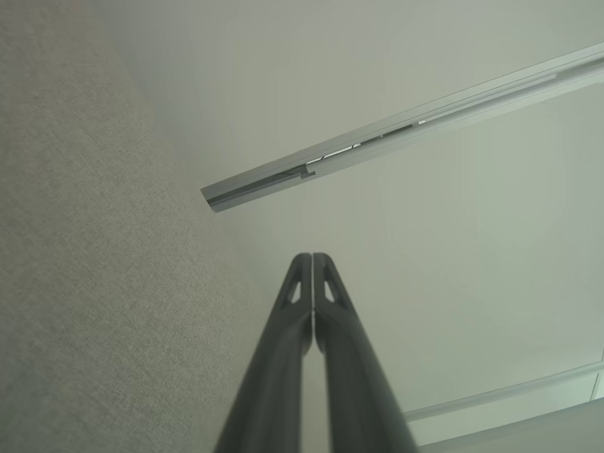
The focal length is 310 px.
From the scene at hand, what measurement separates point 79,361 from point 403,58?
67.7 cm

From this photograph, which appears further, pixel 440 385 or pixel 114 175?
pixel 440 385

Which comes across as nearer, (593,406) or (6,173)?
(6,173)

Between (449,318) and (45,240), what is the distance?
94.8cm

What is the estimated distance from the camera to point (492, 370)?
95.5 cm

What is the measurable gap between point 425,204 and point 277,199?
36.0 cm

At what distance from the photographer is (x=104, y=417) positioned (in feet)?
0.553

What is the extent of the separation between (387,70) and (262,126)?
277 mm

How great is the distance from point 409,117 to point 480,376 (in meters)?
0.884

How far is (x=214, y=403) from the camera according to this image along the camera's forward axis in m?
0.264

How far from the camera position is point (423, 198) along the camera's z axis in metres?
0.731

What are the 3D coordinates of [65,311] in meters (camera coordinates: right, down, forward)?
(-0.131, 0.047, 0.171)

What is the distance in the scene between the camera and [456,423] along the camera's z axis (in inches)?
42.10

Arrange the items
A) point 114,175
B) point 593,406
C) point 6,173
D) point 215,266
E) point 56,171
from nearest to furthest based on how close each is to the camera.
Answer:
point 6,173, point 56,171, point 114,175, point 215,266, point 593,406

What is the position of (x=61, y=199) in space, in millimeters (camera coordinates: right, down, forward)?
(-150, -17, 195)

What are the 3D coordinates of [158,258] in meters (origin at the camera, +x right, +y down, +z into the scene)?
(-0.122, 0.027, 0.265)

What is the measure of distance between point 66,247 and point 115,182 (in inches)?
3.15

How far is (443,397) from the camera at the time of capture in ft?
3.361

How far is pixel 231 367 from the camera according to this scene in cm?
31.3

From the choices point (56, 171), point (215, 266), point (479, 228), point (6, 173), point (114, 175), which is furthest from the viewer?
point (479, 228)

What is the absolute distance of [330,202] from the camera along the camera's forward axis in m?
0.745

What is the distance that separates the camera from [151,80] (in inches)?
24.66

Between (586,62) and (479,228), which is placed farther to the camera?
(479,228)
